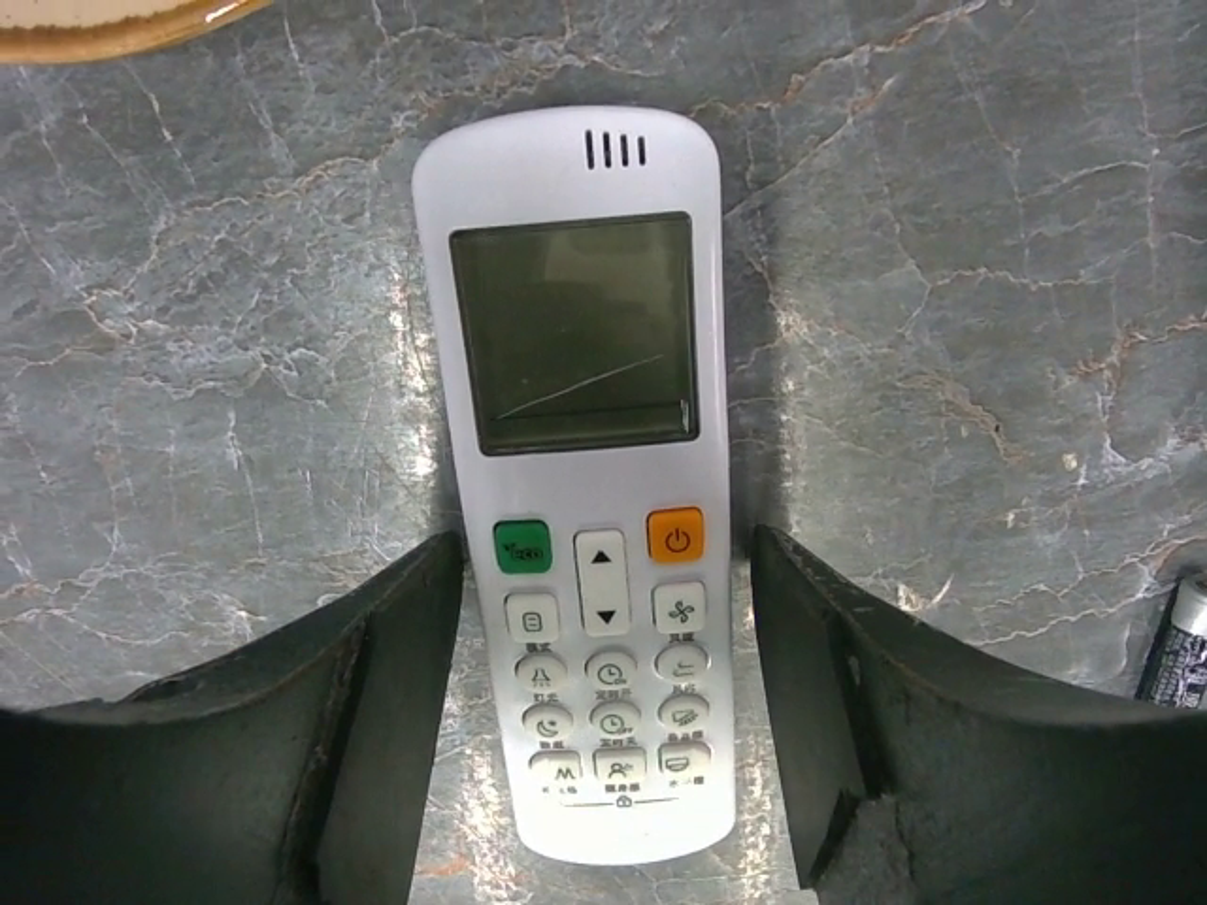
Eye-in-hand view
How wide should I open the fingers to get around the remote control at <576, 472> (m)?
0.047 m.
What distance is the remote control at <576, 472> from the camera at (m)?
0.126 m.
